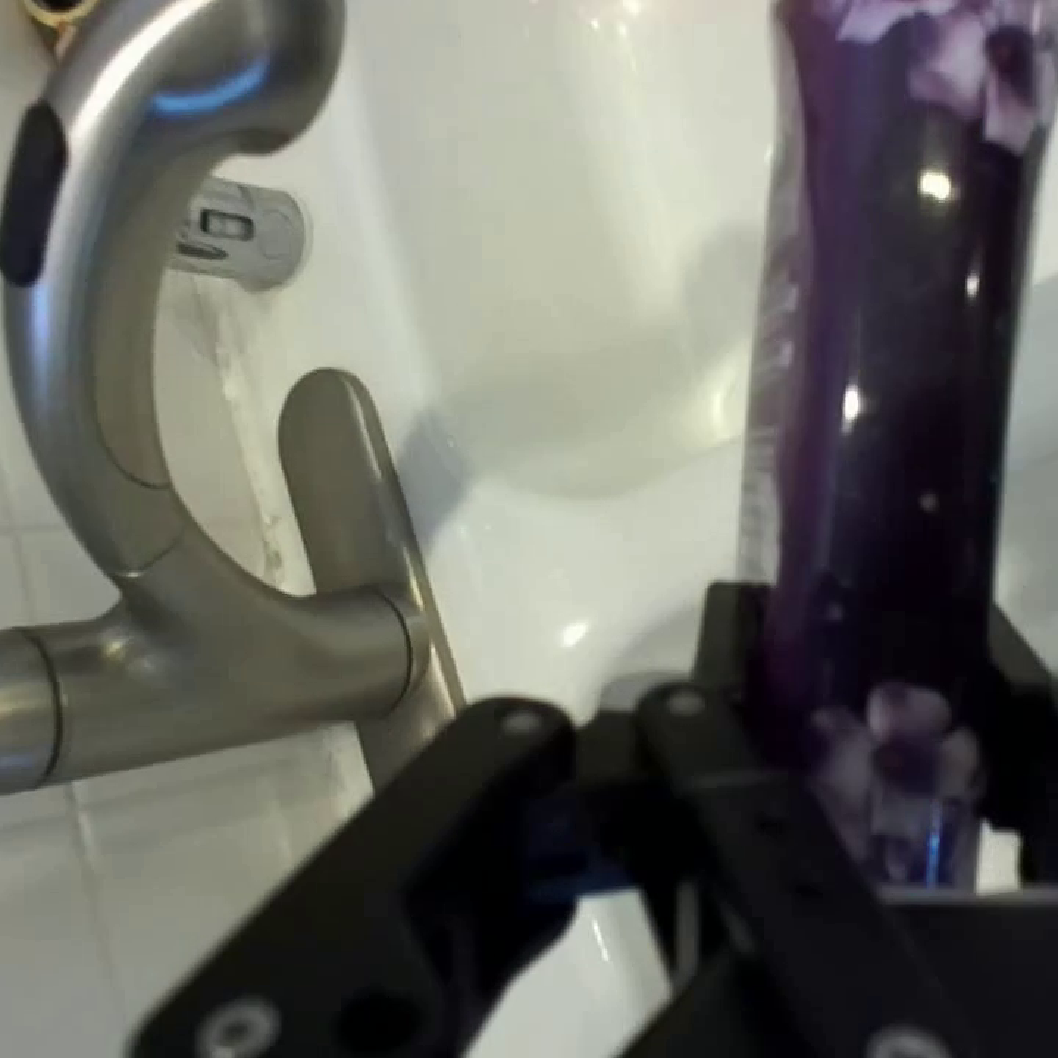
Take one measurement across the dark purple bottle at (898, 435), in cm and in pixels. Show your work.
Actual size: about 3.4 cm
Edge pixels: (749, 426), (1004, 442)
Apparent size = sqrt((1004 - 749)^2 + (442 - 426)^2) = 256 px
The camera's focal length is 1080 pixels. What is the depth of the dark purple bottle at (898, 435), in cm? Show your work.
Depth = focal length * actual size / apparent size = 1080 * 3.4 / 256 = 14.3 cm
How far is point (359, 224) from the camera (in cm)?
49.4
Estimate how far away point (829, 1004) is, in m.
0.073
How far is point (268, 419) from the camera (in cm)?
53.5
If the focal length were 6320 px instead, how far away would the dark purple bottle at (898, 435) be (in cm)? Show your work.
Depth = focal length * actual size / apparent size = 6320 * 3.4 / 256 = 83.9 cm
